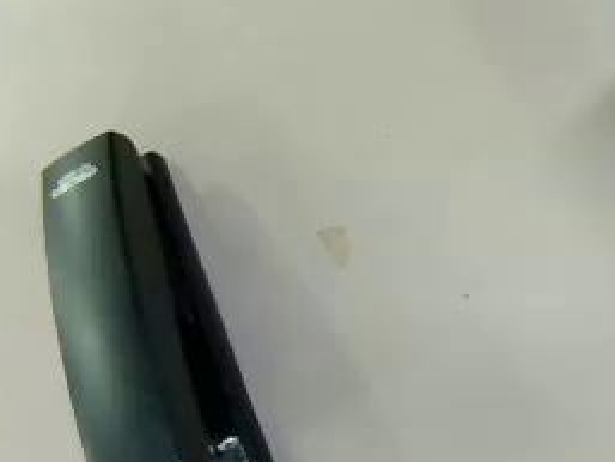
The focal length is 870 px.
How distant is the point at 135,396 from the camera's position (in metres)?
0.21

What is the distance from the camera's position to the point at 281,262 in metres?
0.27

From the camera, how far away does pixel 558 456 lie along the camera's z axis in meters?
0.23

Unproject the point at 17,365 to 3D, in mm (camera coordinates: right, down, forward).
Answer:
(-103, 45, 295)

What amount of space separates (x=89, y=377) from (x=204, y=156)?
9.2cm

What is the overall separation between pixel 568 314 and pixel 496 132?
0.06 m

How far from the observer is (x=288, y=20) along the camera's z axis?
0.936 feet

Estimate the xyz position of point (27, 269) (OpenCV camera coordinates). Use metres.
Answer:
(-0.101, 0.012, 0.301)

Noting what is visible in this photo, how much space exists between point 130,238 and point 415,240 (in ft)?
0.27

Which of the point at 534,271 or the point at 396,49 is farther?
the point at 396,49

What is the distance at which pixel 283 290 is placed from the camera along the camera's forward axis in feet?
0.87

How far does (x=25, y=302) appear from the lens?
0.30m

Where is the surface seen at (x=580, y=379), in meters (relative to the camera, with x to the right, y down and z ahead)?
(0.075, 0.041, 0.229)

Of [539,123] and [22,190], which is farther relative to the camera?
[22,190]

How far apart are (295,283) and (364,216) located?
0.03m

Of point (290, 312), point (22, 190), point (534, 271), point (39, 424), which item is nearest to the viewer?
point (534, 271)

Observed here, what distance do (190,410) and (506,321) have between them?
91 millimetres

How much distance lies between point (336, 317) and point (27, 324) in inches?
4.52

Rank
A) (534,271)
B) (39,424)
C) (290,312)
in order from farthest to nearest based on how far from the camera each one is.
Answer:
(39,424), (290,312), (534,271)

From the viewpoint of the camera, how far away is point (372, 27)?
27.4 cm

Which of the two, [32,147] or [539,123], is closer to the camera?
[539,123]

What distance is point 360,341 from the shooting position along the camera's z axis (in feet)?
0.83

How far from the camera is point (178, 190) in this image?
28.6 cm
